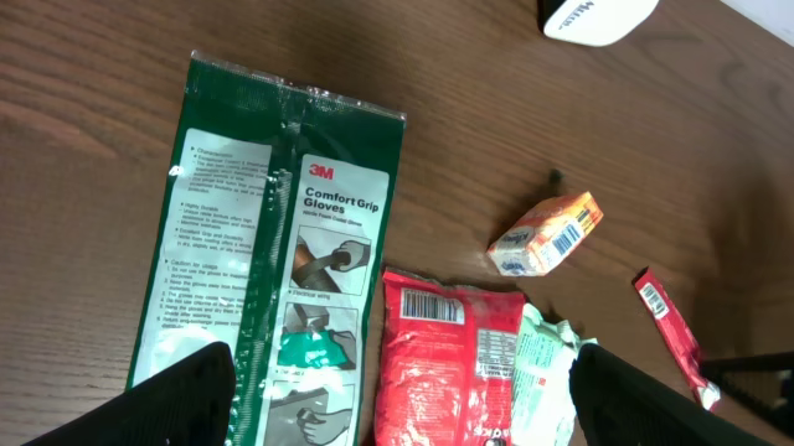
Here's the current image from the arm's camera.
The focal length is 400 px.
Would a robot that believes the green glove pack is further left than the red stick packet seen at (679, 340) in this view be mistaken?
no
In this frame rotated by 180 degrees, is the green glove pack to the right or left of the red stick packet seen at (679, 340)?
right
If you cut the picture in two and binned the half without the small orange box seen at (552, 228), which half, left or right, did you bin?
left
Suppose the image is mirrored top-to-bottom; is the green glove pack then positioned lower in it than the red stick packet seen at (679, 340)?
yes
